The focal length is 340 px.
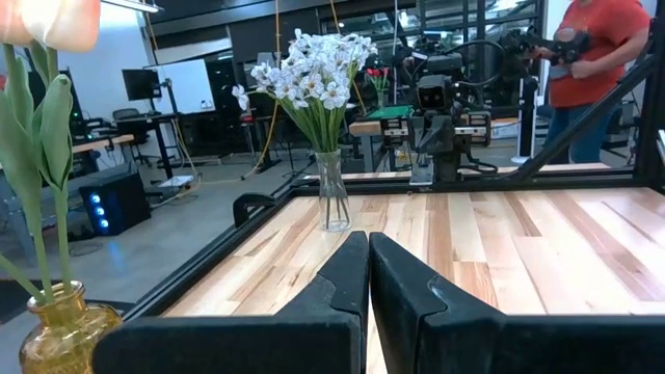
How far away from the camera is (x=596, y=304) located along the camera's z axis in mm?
351

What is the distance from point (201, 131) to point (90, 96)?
4.905ft

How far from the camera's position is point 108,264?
263.1 cm

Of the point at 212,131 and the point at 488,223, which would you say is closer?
the point at 488,223

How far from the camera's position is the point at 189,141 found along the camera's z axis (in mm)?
5429

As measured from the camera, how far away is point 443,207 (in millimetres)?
654

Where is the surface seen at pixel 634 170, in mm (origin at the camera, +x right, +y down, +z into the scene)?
(586, -38, 653)

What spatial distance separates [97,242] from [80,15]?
3.622 meters

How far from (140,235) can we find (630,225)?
137.38 inches

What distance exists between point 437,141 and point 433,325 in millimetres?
536

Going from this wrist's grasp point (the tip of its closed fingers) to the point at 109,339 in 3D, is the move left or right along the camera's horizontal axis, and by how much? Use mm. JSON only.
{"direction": "left", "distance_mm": 34}

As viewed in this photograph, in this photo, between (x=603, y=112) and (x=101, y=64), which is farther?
(x=101, y=64)

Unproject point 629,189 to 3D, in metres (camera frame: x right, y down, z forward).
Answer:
(0.556, -0.001, 0.630)

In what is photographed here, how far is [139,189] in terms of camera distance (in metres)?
3.447

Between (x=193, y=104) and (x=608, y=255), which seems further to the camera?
(x=193, y=104)

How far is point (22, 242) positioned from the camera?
2761mm

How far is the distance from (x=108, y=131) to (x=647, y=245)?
14.197 feet

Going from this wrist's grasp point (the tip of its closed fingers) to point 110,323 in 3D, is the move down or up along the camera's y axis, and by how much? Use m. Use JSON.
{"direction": "down", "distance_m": 0.086}

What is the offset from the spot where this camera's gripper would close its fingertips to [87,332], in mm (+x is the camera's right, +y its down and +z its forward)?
(-192, 86, 135)

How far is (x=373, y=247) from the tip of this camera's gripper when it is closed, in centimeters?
1.8

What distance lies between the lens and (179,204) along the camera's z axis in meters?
3.907

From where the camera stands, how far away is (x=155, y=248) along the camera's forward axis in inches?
110.41

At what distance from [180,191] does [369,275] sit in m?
4.653

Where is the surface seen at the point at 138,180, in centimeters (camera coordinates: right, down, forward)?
(-202.7, -10.4, 343.7)

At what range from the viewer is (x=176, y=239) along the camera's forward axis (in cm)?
294.3

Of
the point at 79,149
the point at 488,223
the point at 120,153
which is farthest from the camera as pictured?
the point at 120,153

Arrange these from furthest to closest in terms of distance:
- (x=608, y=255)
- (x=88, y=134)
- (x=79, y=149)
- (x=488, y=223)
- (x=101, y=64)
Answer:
(x=101, y=64) > (x=88, y=134) > (x=79, y=149) > (x=488, y=223) > (x=608, y=255)
